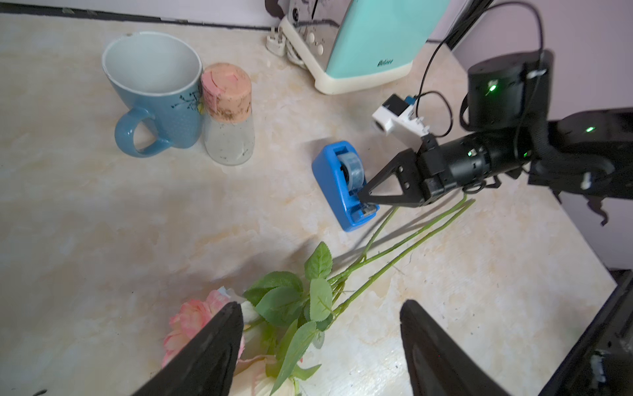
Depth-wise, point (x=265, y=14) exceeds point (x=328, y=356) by 20.2 cm.
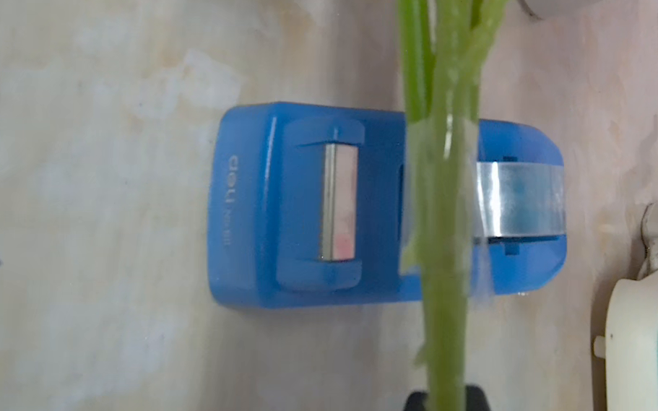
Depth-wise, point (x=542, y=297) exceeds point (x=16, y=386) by 12.5 cm.
